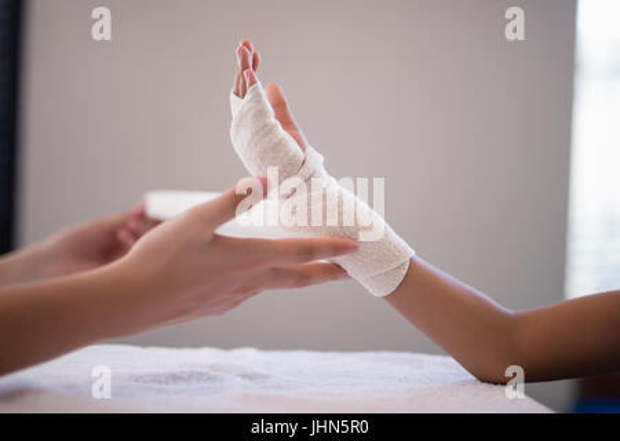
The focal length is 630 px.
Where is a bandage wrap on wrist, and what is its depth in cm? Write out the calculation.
Pixel: (310, 170)
Edges: (230, 95), (398, 283)
Span in pixels = √((398 - 230)² + (283 - 95)²) = 252 px
Actual span ≈ 17.0 cm
Distance = focal length × actual span / span in pixels = 630 × 17.0 / 252 = 42.5 cm
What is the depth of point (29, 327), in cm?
30.9
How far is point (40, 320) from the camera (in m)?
0.311
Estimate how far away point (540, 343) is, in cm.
41.2
